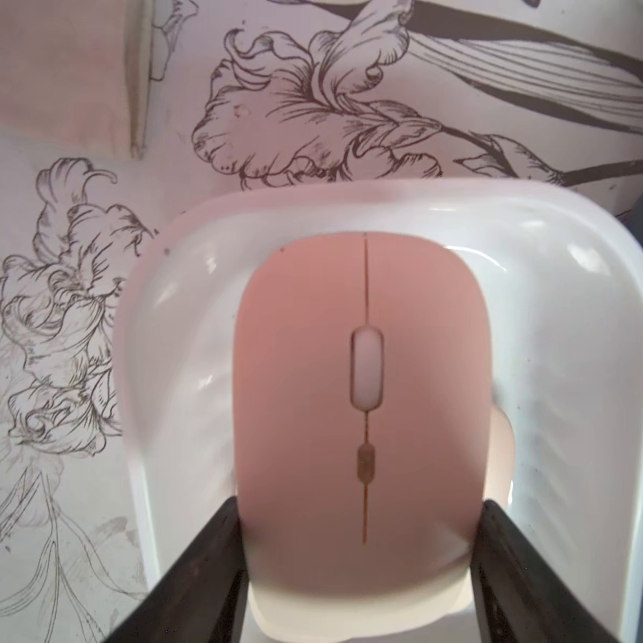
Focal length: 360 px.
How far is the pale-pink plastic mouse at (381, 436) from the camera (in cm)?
7.9
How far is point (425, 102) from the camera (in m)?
0.15
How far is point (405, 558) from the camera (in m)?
0.08
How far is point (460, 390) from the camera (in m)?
0.08
